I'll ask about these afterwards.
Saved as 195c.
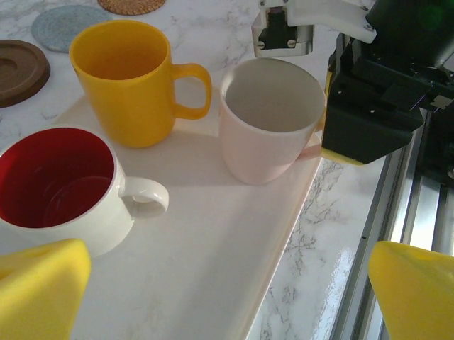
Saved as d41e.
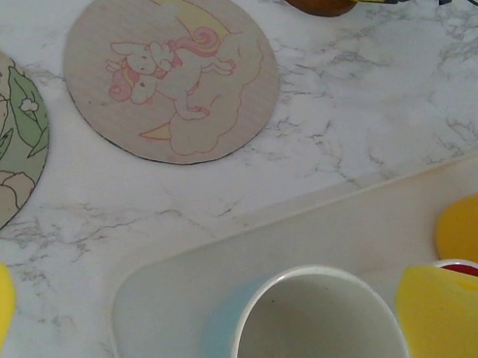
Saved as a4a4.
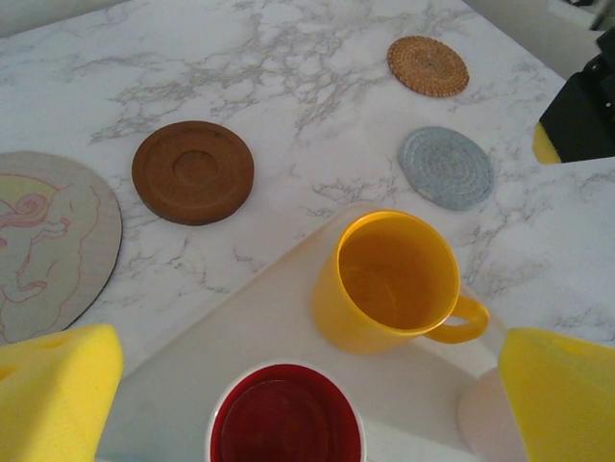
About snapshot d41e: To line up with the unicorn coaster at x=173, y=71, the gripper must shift left.
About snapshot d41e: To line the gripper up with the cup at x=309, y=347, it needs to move 2.5 in right.
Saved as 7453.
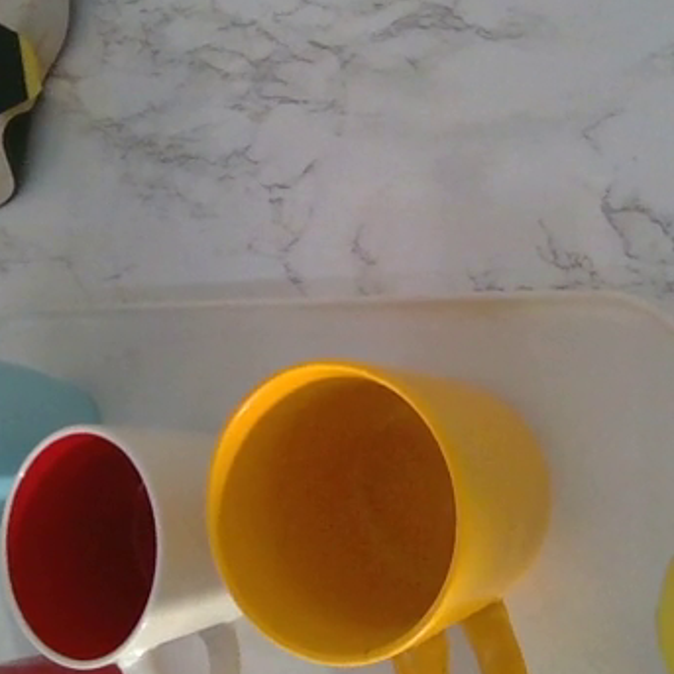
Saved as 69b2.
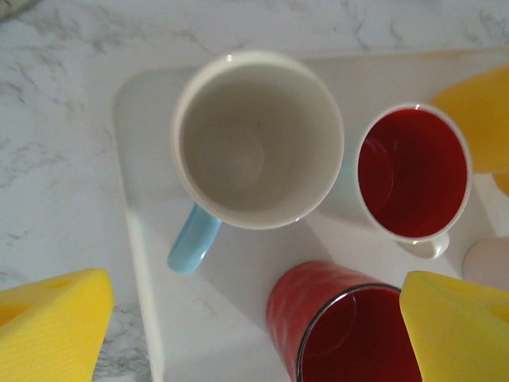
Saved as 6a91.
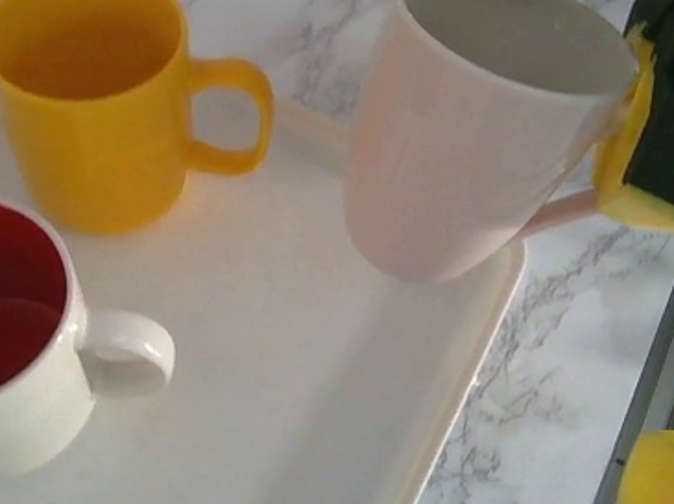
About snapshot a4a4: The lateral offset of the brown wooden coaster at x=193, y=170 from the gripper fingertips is 4.3 in left.
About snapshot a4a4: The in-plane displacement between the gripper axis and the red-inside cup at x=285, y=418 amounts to 0.7 in left and 6.8 in down.
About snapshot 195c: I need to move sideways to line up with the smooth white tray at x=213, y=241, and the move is 0.6 in left.
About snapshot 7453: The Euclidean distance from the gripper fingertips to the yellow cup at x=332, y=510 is 7.8 in.
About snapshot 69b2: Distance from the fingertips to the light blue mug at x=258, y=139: 6.3 in.
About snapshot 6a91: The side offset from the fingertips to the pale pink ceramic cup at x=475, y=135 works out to 2.6 in right.
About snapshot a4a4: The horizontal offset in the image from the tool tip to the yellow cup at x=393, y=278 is 2.7 in right.
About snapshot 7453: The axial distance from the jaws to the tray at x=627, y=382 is 6.2 in.
